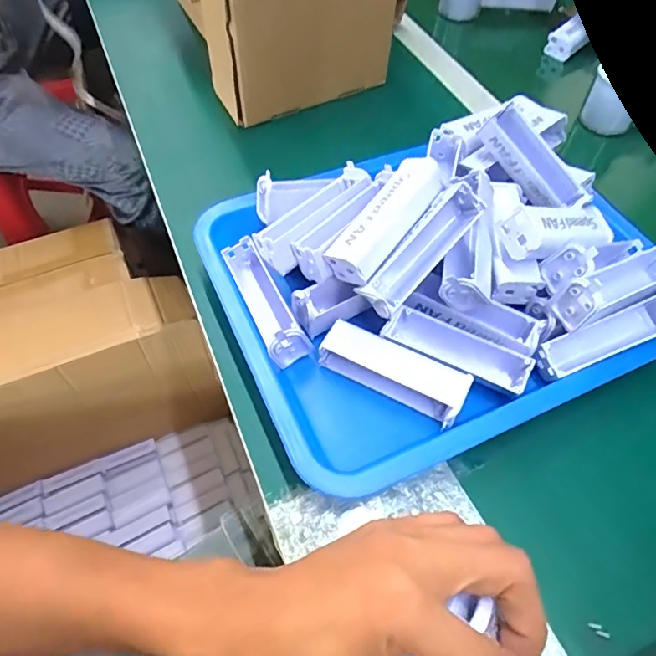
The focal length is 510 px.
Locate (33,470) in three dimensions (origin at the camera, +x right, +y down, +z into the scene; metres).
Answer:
(-0.521, 0.253, 0.903)

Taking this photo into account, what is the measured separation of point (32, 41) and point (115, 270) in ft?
2.09

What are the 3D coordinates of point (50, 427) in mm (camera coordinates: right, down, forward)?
(-459, 164, 844)

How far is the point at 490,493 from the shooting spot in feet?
1.08

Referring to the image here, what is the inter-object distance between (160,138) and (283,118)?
0.435 ft

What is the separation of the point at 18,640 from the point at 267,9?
50.5cm

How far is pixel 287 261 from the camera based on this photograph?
37.3 centimetres

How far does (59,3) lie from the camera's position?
1.25 metres

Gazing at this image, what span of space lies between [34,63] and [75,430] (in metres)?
0.91

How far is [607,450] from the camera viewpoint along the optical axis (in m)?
0.34

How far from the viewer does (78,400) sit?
82.3cm

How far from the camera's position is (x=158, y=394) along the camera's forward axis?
2.974 feet

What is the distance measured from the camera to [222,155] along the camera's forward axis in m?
0.54

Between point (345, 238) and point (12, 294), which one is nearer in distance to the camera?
point (345, 238)

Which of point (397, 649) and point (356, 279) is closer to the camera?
point (397, 649)

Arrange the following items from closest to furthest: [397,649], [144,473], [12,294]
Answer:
[397,649]
[12,294]
[144,473]

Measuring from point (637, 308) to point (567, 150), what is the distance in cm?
32.5

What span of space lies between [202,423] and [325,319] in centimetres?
74.0

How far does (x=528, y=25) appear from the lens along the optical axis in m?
0.74

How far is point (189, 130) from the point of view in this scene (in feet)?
1.76

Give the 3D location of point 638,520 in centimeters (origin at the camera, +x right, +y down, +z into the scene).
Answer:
(19.7, 12.2, 32.4)

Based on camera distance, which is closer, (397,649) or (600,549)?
(397,649)

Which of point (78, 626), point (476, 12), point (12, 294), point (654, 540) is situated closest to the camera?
point (78, 626)
